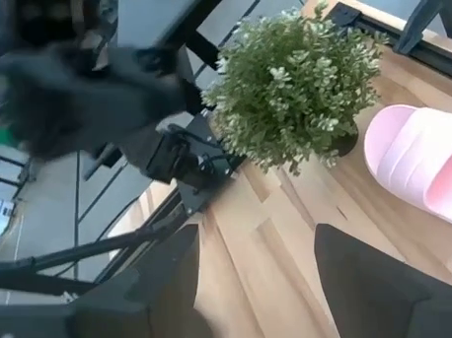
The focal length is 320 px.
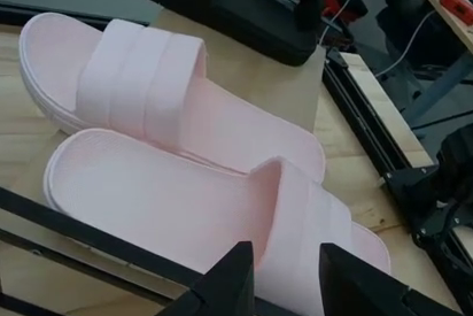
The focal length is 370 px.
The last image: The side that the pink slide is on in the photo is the left.
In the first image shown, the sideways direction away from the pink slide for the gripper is left.
